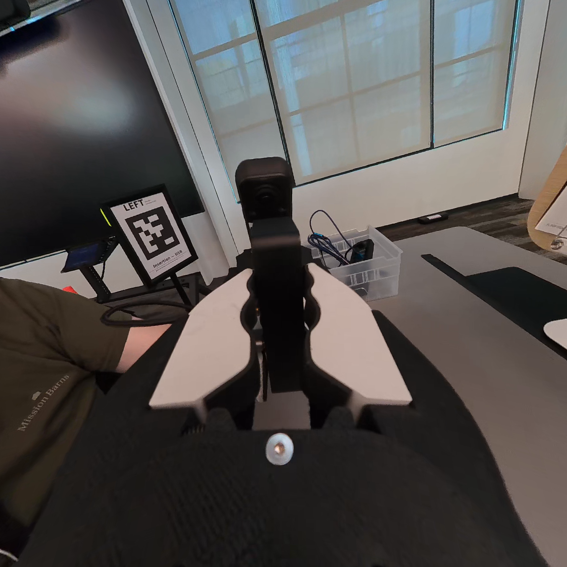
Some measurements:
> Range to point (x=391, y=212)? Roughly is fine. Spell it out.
Two hundred eighty-five centimetres.
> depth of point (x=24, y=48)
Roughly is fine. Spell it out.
One hundred nine centimetres.
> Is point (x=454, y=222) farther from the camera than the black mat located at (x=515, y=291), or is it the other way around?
Point (x=454, y=222).
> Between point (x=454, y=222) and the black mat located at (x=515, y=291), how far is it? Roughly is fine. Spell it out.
Two hundred seventy-one centimetres.
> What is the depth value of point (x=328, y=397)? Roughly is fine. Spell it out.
Seven centimetres.
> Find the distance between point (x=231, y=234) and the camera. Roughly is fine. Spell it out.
Three hundred centimetres.
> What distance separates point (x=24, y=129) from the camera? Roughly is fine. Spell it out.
One hundred twenty-three centimetres.
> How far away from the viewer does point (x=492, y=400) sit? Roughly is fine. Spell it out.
Twenty-eight centimetres.
